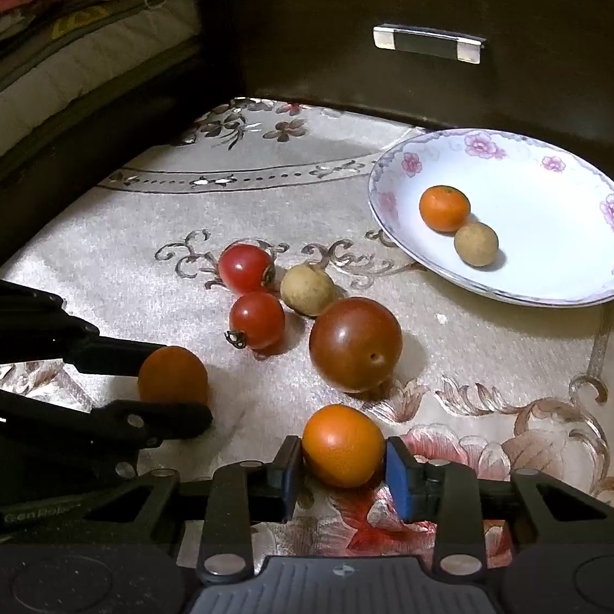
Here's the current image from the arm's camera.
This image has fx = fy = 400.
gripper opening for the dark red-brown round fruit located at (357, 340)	3.9 cm
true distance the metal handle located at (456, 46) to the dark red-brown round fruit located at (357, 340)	24.1 cm
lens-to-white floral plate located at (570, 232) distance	22.9 cm
